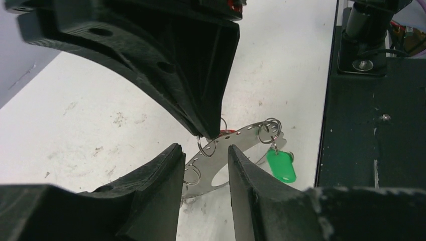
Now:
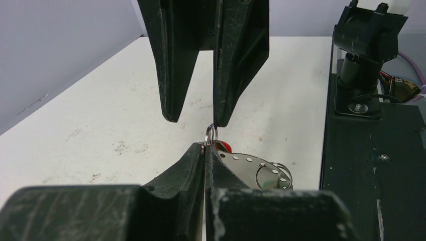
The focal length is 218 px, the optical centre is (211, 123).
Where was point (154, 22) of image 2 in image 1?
moved
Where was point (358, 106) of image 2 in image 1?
[363, 63]
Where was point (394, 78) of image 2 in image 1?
[405, 27]
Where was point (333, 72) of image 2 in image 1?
[338, 23]
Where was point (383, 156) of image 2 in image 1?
[384, 116]
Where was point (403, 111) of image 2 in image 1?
[410, 66]
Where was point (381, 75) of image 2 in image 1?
[391, 24]
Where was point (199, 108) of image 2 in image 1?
hidden
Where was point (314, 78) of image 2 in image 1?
[317, 32]
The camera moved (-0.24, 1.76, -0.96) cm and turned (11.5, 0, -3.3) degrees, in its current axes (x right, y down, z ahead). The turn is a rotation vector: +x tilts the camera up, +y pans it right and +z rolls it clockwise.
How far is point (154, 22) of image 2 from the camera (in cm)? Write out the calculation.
Same point in image 1: it moved, so can't triangulate
Depth: about 14.0 cm
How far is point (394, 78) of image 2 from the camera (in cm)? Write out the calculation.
Same point in image 1: (405, 27)
Lens distortion: small
With the camera's turn undone = (405, 27) rotated by (-11.5, 0, 3.3) degrees = (397, 86)
Parallax in y = 86 - 78 = 8 px, too small to triangulate
Depth: about 44.0 cm
